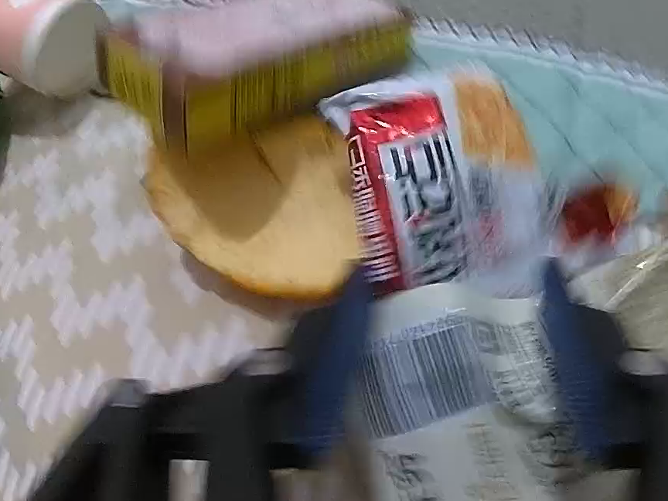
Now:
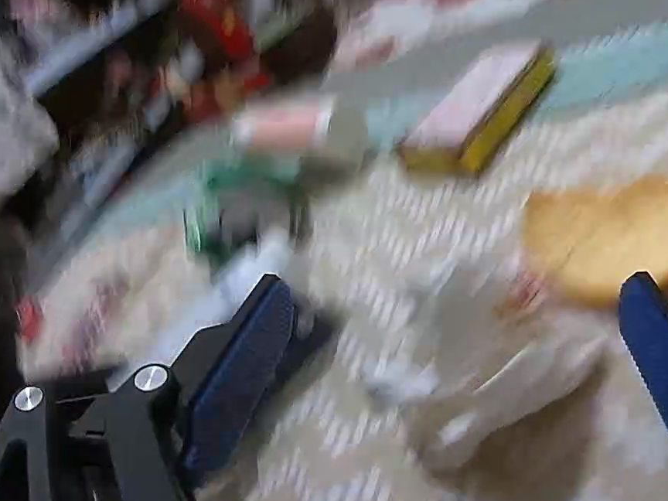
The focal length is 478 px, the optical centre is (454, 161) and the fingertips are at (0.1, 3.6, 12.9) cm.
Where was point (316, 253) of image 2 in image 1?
out of view
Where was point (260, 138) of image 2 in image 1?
out of view
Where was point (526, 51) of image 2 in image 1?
[374, 4]
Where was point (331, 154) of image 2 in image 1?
[44, 81]
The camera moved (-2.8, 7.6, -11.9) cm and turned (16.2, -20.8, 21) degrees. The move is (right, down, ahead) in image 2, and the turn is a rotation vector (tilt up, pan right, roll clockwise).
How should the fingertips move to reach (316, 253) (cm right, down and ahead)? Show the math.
In image 1: out of view, so can't triangulate
Depth ≈ 28.3 cm
Right of the camera ≈ -8.5 cm
Down from the camera ≈ 5.7 cm
From the fingertips = (right, down, depth) − fingertips = (-8.5, 5.7, 28.3) − (0.1, 3.6, 12.9) = (-8.6, 2.1, 15.4) cm
Between the fingers? no
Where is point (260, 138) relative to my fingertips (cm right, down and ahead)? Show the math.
In image 1: out of view, so can't triangulate
Depth ≈ 32.4 cm
Right of the camera ≈ -14.0 cm
Down from the camera ≈ -1.7 cm
From the fingertips = (right, down, depth) − fingertips = (-14.0, -1.7, 32.4) − (0.1, 3.6, 12.9) = (-14.1, -5.3, 19.5) cm
Between the fingers? no
